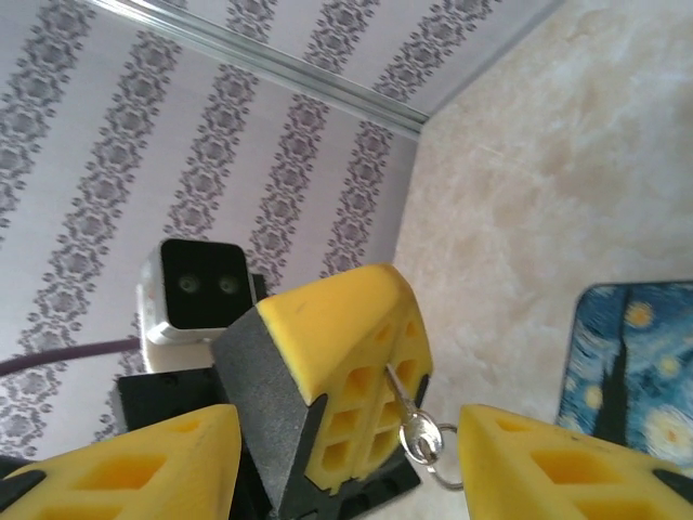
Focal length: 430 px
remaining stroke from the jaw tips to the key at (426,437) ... 12 millimetres
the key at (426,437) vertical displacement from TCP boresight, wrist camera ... down: 17 millimetres
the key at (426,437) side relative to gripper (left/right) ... right
